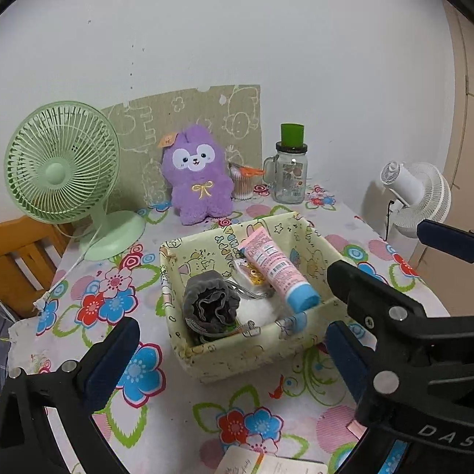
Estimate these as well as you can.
[INFO] the purple plush toy physical width: 12.5 cm
[INFO] range to the purple plush toy: 43.6 cm
[INFO] the green desk fan vs the green lid farther: the green lid
